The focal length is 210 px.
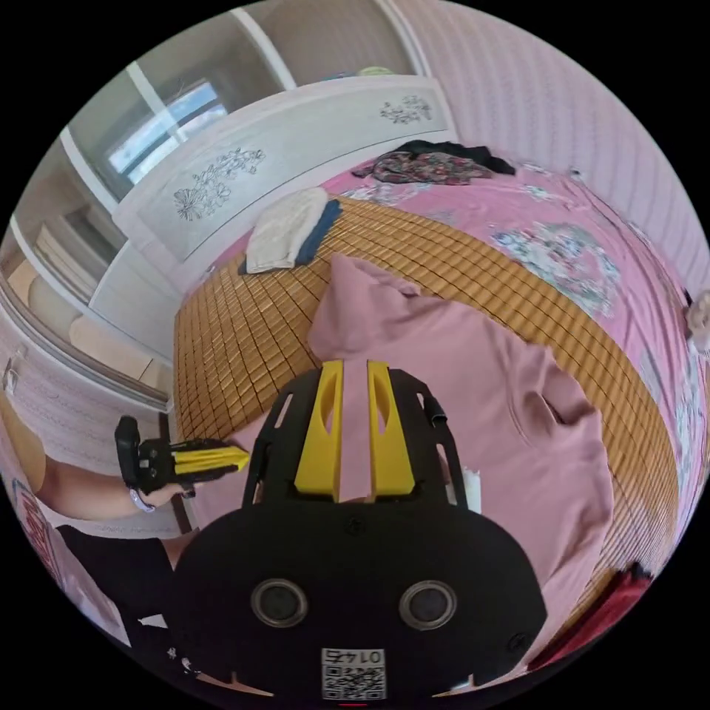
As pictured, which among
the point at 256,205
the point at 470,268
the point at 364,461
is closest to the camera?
the point at 364,461

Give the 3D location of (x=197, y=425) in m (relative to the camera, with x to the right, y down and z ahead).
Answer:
(-0.336, 0.134, 0.351)

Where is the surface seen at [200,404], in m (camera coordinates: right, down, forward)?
(-0.342, 0.093, 0.375)

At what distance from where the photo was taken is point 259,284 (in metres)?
0.494

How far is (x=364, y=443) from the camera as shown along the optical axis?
0.239 metres

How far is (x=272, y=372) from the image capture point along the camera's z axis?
34.8 cm

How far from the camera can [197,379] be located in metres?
0.411

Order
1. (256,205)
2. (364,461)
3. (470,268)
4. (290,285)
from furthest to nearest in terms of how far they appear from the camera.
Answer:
(256,205)
(290,285)
(470,268)
(364,461)

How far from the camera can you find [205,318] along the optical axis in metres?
0.522

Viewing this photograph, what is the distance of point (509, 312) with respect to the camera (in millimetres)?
267

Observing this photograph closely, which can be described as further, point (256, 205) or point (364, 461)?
point (256, 205)

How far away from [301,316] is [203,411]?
0.958ft

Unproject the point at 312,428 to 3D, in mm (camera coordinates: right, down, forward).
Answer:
(-16, 25, 76)

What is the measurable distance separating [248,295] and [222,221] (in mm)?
506

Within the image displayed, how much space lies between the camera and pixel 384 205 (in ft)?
1.699

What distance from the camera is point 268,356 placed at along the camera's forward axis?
1.205 feet

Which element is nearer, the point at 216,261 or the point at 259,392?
the point at 259,392

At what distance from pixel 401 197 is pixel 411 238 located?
0.264 m

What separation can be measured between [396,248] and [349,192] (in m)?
0.483

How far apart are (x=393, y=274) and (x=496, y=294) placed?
19.0cm

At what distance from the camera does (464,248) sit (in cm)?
35.0

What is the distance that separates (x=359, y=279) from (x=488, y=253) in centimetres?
27.2

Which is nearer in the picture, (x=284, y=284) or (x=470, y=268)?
(x=470, y=268)
